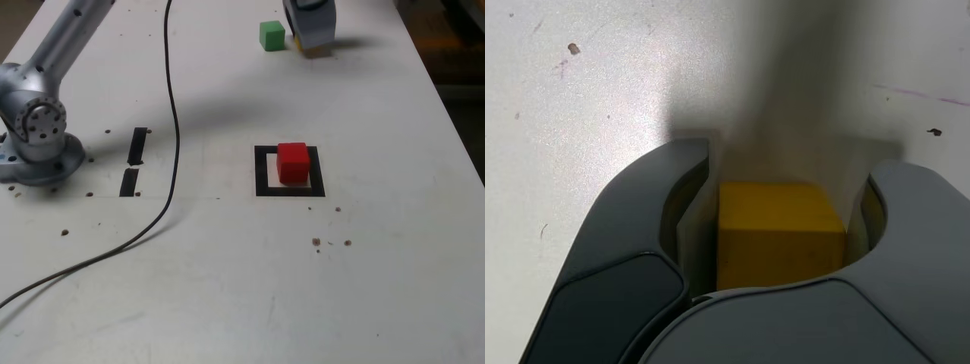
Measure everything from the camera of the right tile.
If I'm looking through this camera, how far away is the spot at pixel (801, 73)? Answer: Estimated at 137 mm.
From the camera's viewpoint, is the small solid yellow cube near (779, 233) closer in than the white table near (543, 103)? Yes or no? Answer: Yes
Give me the range from the camera to the spot at pixel (747, 15). Answer: 130 mm or so.
Along the viewing direction, how far away is the spot at pixel (587, 9)? Answer: 128 mm or so.
What's the 3D distance the small solid yellow cube near (779, 233) to the white table near (543, 103)? Answer: Approximately 101 mm.
Estimate the distance between the camera and the spot at pixel (731, 104). Answer: 140 mm, roughly.
What depth would a depth sensor at the camera report for the spot at pixel (555, 265)? Answer: Approximately 164 mm.
